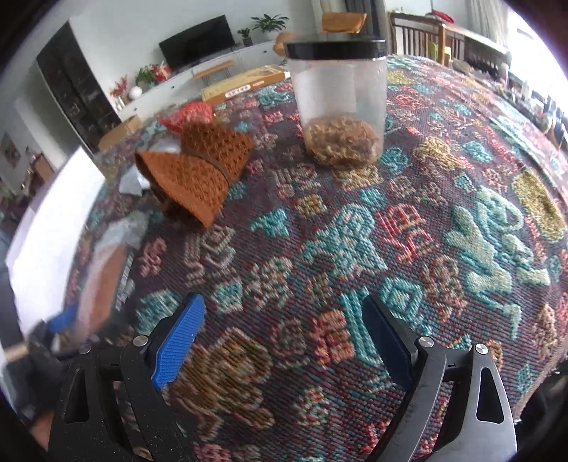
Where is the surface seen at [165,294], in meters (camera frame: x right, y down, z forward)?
(-0.098, 0.050, 0.164)

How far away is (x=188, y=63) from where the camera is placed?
1.891 metres

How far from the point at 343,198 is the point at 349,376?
0.132 metres

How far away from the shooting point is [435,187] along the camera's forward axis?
0.156 metres

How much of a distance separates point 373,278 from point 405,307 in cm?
2.9

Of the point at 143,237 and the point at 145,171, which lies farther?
the point at 143,237

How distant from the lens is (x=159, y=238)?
0.664 ft

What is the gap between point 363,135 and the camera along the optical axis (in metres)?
0.168

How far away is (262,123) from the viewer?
0.913ft

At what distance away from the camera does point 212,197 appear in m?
0.173

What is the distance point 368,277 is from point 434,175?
0.123 metres

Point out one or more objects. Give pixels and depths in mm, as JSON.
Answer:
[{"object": "jar", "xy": [339, 103], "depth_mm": 146}, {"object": "knit", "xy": [195, 174], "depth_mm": 167}]

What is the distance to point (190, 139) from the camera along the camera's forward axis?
183 millimetres

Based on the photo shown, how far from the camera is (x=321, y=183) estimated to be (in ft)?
0.623

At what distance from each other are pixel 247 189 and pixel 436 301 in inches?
7.33

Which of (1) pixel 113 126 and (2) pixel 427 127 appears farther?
(1) pixel 113 126

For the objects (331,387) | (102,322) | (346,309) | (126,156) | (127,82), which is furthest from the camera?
(127,82)

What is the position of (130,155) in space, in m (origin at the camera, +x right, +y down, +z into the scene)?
(-0.327, -0.175, 0.371)
